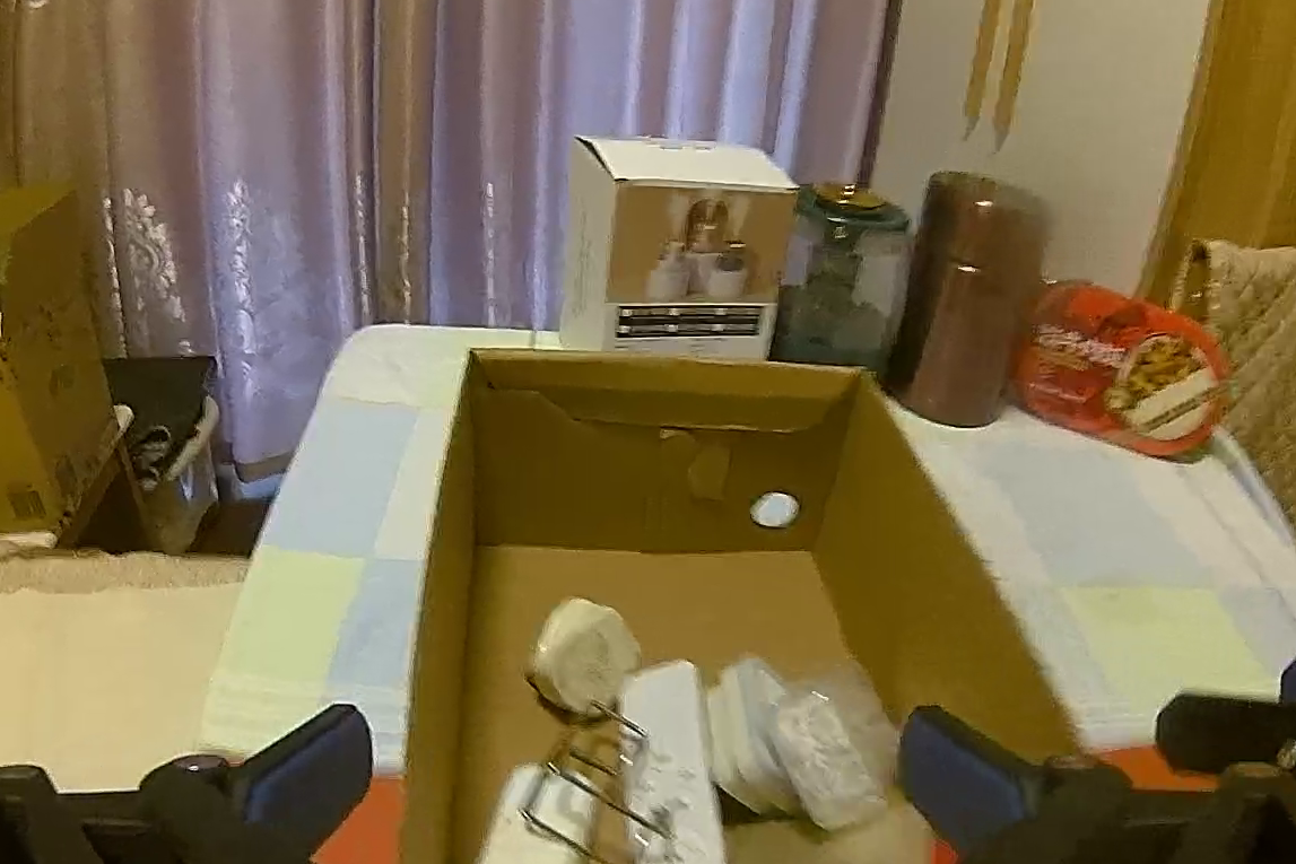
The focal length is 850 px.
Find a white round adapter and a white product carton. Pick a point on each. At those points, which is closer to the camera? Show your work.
White round adapter: at (588, 656), depth ≈ 39.1 cm
White product carton: at (678, 261), depth ≈ 56.0 cm
Depths: 39.1 < 56.0
Answer: white round adapter
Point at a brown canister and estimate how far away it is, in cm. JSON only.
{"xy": [966, 300], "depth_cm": 62.4}
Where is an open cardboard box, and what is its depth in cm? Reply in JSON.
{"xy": [932, 560], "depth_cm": 36.3}
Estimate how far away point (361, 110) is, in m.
1.30
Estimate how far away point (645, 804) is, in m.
0.35
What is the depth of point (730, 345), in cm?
61.6
